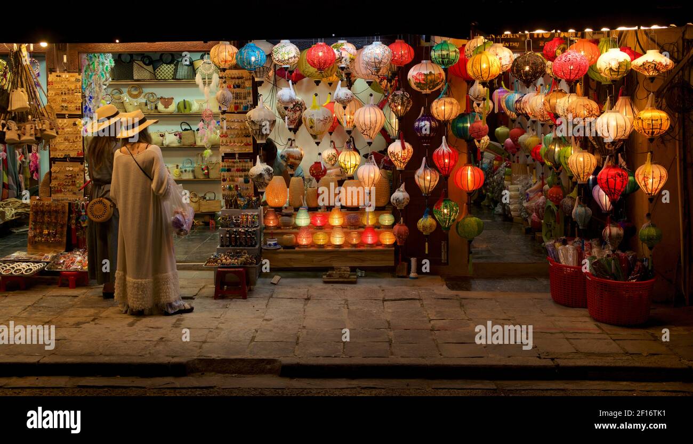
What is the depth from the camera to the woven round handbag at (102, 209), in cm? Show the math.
Edge pixels: (86, 209), (114, 209)
True span across the view ≈ 32.4 cm
Apparent span = 114 − 86 = 28 px
Focal length ≈ 660 px
Depth = focal length × true span / apparent span = 660 × 32.4 / 28 = 763.7 cm
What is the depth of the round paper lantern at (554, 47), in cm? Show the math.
Edge pixels: (543, 57), (563, 39)
True span across the view ≈ 32.8 cm
Apparent span = √((563 − 543)² + (57 − 39)²) = 27 px
Depth = focal length × true span / apparent span = 660 × 32.8 / 27 = 801.8 cm
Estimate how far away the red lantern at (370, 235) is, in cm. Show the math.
Edge pixels: (369, 225), (369, 246)
True span across the view ≈ 27.8 cm
Apparent span = 246 − 225 = 21 px
Depth = focal length × true span / apparent span = 660 × 27.8 / 21 = 873.7 cm
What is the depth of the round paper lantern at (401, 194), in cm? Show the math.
Edge pixels: (404, 184), (390, 200)
True span across the view ≈ 27.9 cm
Apparent span = √((404 − 390)² + (200 − 184)²) = 21 px
Depth = focal length × true span / apparent span = 660 × 27.9 / 21 = 876.9 cm
